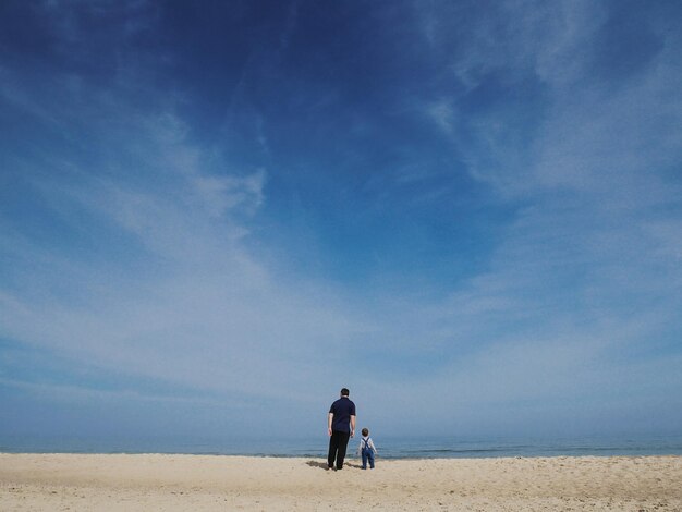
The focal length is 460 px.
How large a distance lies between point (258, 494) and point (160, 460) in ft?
21.0

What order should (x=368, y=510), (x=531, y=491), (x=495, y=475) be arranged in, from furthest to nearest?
(x=495, y=475) > (x=531, y=491) > (x=368, y=510)

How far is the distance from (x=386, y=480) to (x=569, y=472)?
519 cm

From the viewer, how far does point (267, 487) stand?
1198cm

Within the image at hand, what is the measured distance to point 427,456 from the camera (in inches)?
1187

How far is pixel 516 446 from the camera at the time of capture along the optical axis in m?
41.2

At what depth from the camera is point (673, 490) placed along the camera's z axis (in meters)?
10.5

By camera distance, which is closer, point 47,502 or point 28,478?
point 47,502

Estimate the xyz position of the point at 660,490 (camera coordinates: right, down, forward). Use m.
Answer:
(7.38, 5.42, 10.59)

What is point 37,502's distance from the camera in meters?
9.23

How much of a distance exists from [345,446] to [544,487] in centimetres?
571

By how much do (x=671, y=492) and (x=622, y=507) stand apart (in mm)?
2430

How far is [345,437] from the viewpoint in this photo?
14336mm

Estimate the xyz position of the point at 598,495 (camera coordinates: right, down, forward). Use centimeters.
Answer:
(577, 536, 1029)

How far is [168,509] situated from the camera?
8789mm

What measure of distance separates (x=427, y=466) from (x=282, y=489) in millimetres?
5573

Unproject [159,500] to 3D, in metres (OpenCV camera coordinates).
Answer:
(-3.86, 5.20, 9.77)

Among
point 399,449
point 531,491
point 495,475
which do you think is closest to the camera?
point 531,491

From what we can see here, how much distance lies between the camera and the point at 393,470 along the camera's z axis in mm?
14594

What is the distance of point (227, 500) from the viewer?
32.4ft

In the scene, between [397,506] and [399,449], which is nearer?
[397,506]

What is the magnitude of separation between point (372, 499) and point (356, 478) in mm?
2716

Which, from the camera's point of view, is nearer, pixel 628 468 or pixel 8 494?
pixel 8 494
